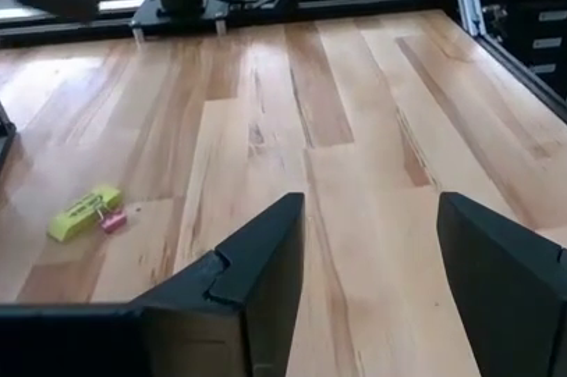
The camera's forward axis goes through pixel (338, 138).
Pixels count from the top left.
> If the gripper had to move its fingertip point to the yellow eraser, what x, y, z displacement in millimetres along the camera axes (x right, y down, z forward) would that be?
[-185, 36, 194]
